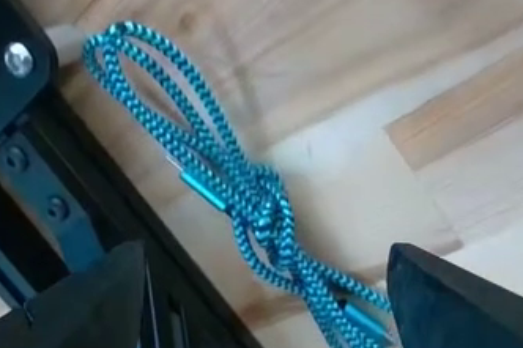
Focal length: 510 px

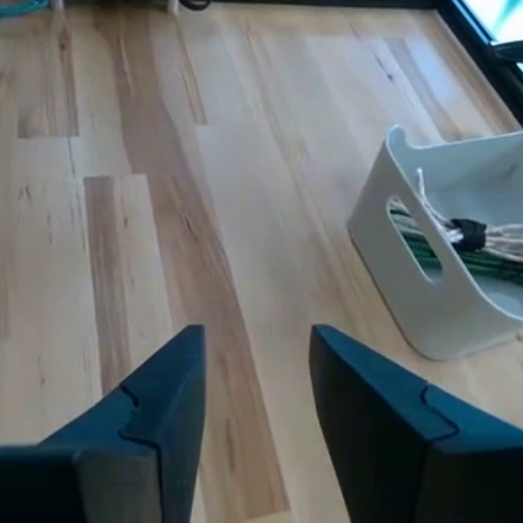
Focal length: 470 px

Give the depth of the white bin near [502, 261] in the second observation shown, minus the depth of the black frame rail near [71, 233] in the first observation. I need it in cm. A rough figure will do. 15 centimeters
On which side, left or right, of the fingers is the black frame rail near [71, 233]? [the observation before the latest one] left
